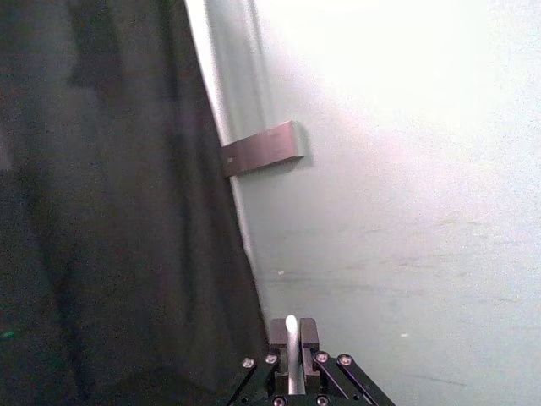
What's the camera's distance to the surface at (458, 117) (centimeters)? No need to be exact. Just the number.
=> 60
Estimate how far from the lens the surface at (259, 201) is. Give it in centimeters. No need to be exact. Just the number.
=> 96
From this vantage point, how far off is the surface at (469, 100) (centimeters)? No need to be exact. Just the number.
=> 59
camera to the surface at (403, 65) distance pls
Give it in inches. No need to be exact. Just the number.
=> 26
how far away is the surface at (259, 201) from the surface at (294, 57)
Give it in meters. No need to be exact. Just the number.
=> 0.39
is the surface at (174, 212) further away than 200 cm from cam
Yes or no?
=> No
